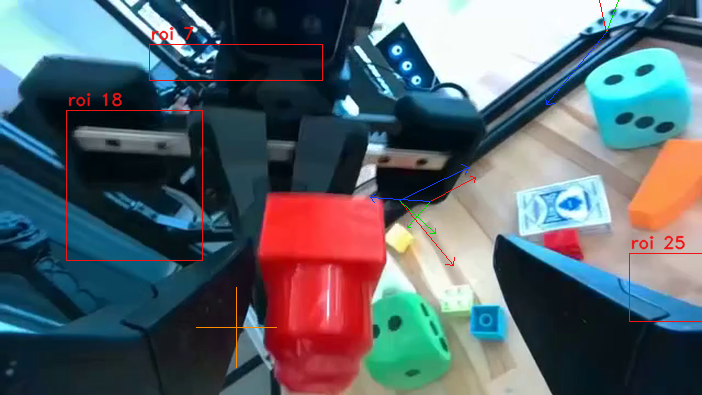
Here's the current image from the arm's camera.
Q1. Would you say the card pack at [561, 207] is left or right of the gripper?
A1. right

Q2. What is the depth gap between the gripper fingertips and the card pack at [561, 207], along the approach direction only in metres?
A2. 0.287

